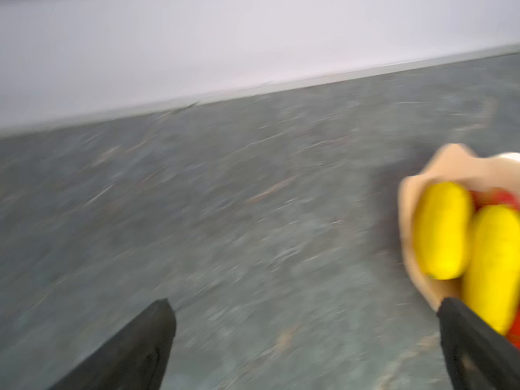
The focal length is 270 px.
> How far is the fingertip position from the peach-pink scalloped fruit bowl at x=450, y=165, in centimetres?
35.1 centimetres
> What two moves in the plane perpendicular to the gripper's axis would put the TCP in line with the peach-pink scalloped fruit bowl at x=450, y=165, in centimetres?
right 21.4 centimetres, then down 8.0 centimetres
